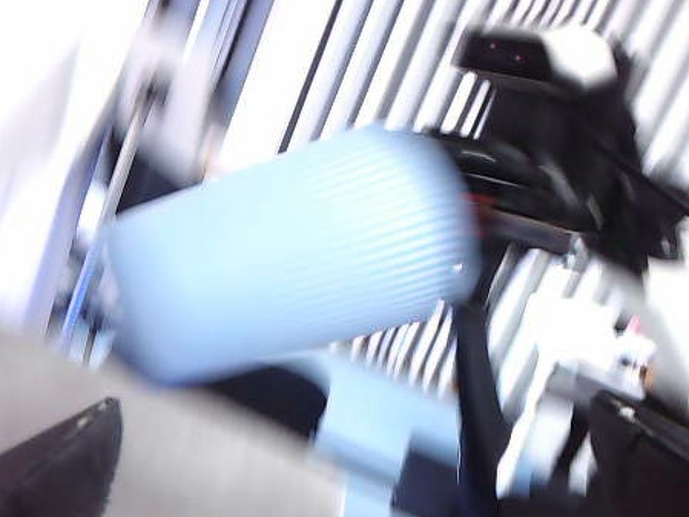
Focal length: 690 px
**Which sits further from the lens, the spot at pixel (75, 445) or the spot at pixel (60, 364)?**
spot at pixel (60, 364)

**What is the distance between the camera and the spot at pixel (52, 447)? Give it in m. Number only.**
0.108

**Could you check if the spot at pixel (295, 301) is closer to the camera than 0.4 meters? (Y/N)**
Y

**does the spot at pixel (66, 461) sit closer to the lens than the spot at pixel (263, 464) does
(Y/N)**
Y

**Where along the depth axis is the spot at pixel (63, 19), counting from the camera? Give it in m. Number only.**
1.239

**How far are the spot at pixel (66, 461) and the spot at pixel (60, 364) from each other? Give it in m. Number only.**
0.932

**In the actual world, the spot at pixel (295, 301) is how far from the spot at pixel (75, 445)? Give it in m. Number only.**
0.156

